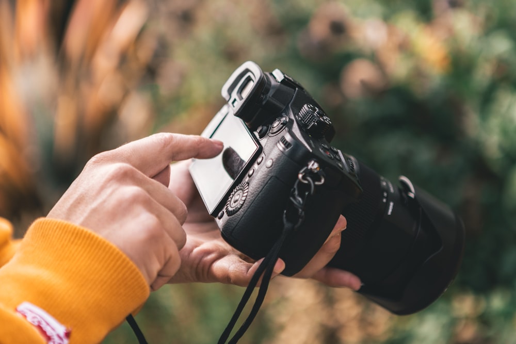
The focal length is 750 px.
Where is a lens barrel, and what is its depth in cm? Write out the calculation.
Pixel: (399, 243)
Opposite edges: (351, 157), (430, 302)
Span in pixels = √((430 - 351)² + (302 - 157)²) = 165 px
Physical span ≈ 12.0 cm
Depth = focal length × physical span / span in pixels = 750 × 12.0 / 165 = 54.5 cm
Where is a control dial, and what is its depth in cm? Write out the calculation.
Pixel: (313, 120)
Opposite edges: (301, 108), (325, 133)
Span in pixels = √((325 - 301)² + (133 - 108)²) = 35 px
Physical span ≈ 2.3 cm
Depth = focal length × physical span / span in pixels = 750 × 2.3 / 35 = 49.3 cm
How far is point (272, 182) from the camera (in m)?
0.462
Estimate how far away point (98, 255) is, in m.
0.424
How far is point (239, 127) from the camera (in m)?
0.525
